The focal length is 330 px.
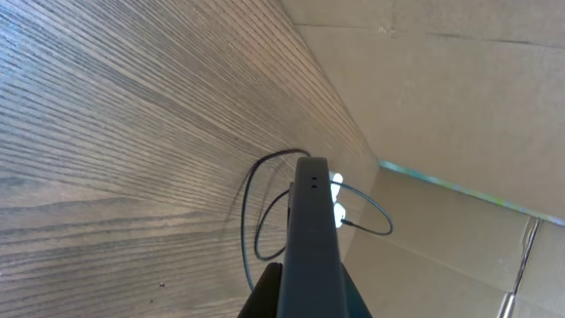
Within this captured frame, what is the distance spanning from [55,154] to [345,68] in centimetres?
39.1

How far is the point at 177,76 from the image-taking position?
11.82 inches

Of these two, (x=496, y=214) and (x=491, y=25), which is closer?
(x=491, y=25)

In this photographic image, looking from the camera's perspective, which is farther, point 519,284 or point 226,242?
point 519,284

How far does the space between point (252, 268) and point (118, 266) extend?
0.831 ft

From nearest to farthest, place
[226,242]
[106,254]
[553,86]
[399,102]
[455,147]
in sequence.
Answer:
1. [106,254]
2. [553,86]
3. [226,242]
4. [399,102]
5. [455,147]

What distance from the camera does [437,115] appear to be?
53.4 centimetres

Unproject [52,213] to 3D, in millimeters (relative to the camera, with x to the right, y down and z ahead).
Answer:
(-164, 39, 242)

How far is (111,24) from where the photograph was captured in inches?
9.41

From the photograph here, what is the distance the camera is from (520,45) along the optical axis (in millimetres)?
311

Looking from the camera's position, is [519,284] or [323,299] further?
[519,284]

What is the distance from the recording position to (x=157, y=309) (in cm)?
36.7

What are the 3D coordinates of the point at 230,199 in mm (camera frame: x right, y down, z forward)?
(-65, 51, 423)

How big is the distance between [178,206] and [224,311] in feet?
0.74

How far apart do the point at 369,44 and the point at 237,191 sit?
0.25 metres

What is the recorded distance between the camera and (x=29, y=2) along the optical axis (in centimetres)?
19.7

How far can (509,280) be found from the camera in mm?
837

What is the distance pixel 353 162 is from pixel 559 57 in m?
0.53

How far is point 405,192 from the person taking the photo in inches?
39.93

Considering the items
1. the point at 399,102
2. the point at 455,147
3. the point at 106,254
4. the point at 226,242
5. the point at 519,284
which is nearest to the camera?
the point at 106,254

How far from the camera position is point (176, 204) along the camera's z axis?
1.131ft

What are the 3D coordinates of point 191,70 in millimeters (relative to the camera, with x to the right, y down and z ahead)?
(-84, -82, 312)

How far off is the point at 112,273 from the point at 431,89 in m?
0.44
